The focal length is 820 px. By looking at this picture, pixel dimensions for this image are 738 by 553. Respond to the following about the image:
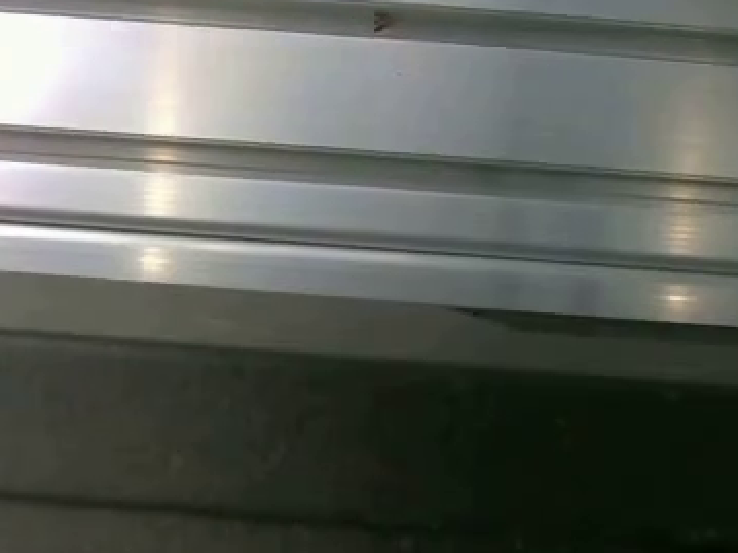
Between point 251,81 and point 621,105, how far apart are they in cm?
10.1

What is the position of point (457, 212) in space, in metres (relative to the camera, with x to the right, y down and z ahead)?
(0.024, -0.018, 0.223)

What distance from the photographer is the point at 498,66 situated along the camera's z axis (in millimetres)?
220

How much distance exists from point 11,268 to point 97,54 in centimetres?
6.3

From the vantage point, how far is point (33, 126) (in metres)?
0.221

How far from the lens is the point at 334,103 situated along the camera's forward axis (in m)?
0.220

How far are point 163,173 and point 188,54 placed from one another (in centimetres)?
3.3

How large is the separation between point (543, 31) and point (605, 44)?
0.056 ft

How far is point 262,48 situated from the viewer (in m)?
0.220

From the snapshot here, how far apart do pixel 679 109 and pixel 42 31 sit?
0.175m

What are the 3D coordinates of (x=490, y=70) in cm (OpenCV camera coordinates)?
(3.3, -5.6, 22.0)

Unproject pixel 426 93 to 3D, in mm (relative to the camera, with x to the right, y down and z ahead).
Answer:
(16, -50, 220)

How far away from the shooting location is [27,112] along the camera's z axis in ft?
0.725

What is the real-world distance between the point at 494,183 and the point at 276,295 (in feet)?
0.219

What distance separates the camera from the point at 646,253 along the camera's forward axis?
221mm

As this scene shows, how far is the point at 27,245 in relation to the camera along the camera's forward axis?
22.4 cm

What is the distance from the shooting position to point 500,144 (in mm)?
220

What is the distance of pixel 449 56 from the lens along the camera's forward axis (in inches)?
8.64
